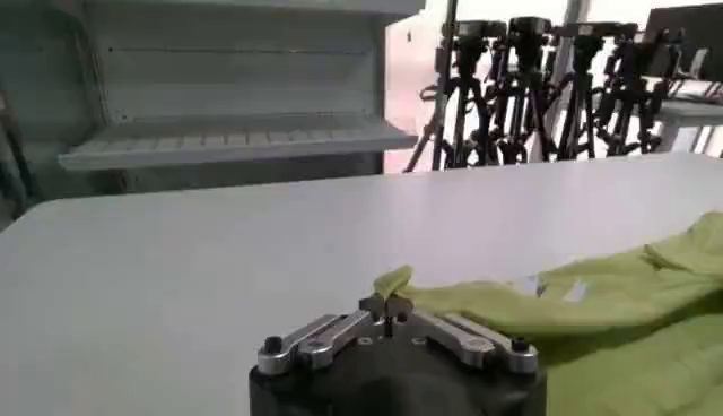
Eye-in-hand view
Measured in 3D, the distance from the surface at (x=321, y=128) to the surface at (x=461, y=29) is 56 centimeters.
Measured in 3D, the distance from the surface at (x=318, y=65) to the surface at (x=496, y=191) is 94 centimeters.
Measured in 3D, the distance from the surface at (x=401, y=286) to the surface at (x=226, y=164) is 111 centimeters.
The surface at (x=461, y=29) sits 120 centimeters from the camera.
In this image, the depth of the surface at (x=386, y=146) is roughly 108 centimeters.
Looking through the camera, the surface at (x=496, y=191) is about 54 centimeters away.
